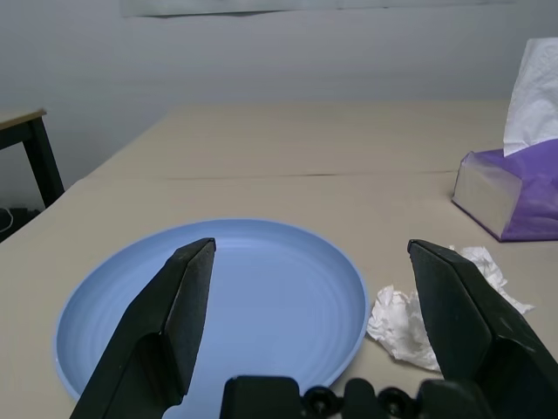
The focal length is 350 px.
[INFO] the blue plate near [227, 298] depth estimate: 246 mm
[INFO] pixel [391, 291] depth value: 234 mm
[INFO] pixel [255, 149] z-depth: 602 mm
[INFO] farther from camera (pixel [194, 110] vs pixel [304, 348]): pixel [194, 110]
[INFO] pixel [430, 49] camera range: 1280 mm
[INFO] pixel [478, 52]/pixel [411, 188] closer to camera: pixel [411, 188]
